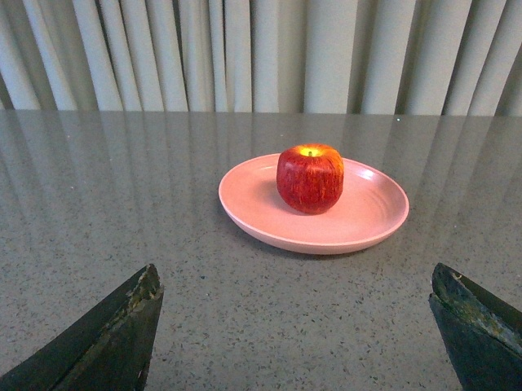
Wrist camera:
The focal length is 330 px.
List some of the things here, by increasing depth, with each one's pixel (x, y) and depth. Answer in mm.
red apple: [310, 177], 309 mm
pink plate: [372, 206], 355 mm
white curtain: [412, 57], 687 mm

